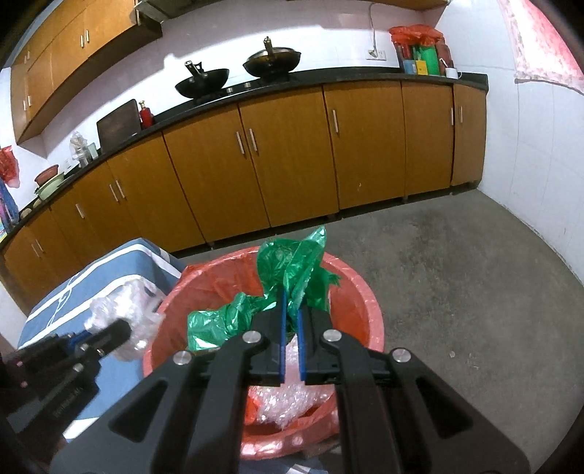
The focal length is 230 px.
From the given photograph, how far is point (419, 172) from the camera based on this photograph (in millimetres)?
1089

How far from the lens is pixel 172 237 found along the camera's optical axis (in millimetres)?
1141

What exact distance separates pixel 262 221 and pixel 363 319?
99.3 cm

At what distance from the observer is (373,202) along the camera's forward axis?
1176 millimetres

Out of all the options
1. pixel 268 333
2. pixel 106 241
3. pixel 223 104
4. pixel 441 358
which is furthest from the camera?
pixel 106 241

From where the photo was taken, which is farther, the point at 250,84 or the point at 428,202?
the point at 428,202

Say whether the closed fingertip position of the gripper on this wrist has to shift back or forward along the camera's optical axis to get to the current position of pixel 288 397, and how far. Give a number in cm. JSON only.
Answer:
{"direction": "forward", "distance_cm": 6.4}

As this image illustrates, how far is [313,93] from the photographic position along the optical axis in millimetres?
829

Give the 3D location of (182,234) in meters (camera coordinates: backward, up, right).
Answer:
(-1.138, 0.020, -0.598)

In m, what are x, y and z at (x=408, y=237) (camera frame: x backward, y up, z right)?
(-0.994, 0.000, 0.576)

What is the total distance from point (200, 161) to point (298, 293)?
3.297ft

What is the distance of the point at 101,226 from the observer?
39.90 inches

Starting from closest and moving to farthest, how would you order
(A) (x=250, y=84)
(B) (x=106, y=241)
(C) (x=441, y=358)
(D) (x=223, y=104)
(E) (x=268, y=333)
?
(E) (x=268, y=333) → (C) (x=441, y=358) → (D) (x=223, y=104) → (A) (x=250, y=84) → (B) (x=106, y=241)

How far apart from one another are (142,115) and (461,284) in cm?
203.1

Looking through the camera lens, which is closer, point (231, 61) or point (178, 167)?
point (178, 167)

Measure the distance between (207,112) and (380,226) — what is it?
100.9 cm

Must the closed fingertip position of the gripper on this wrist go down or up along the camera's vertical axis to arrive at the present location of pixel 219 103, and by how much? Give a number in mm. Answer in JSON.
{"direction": "up", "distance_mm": 611}

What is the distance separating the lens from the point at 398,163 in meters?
1.05

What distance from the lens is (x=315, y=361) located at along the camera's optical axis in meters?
0.07

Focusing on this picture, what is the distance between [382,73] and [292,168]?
2.145 ft

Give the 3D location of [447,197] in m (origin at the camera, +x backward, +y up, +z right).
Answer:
(-1.194, 0.263, 1.026)

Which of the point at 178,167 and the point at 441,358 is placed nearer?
the point at 441,358

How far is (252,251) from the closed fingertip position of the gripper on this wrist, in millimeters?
210

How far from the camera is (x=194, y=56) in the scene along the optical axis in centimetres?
101.5

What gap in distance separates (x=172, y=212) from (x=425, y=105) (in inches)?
56.71

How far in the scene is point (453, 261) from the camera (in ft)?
2.63

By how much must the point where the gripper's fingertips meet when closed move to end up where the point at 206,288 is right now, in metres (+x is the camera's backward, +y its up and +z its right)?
(-0.186, -0.039, -0.128)
